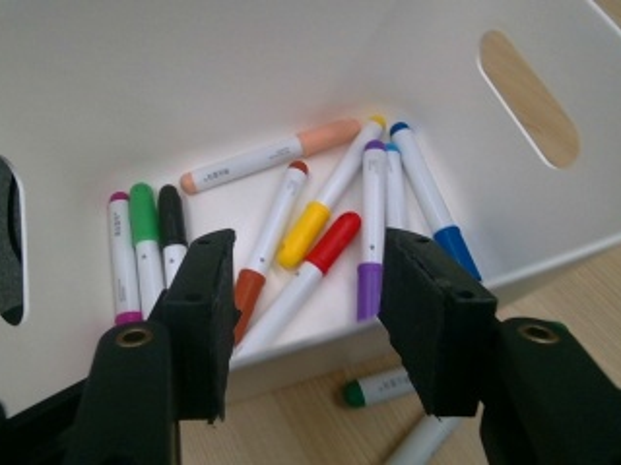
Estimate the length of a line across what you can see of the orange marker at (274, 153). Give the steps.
Actual size: about 13.4 cm
Edges: (180, 185), (359, 126)
Size in pixels = sqrt((359 - 180)^2 + (185 - 126)^2) = 188 px
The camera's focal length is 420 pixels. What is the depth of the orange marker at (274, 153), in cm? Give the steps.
Depth = focal length * actual size / size in pixels = 420 * 13.4 / 188 = 29.9 cm
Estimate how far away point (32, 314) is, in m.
0.184
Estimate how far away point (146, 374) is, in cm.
6.0
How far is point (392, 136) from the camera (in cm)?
30.1
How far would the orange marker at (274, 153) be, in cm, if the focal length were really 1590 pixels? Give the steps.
Depth = focal length * actual size / size in pixels = 1590 * 13.4 / 188 = 113.3 cm
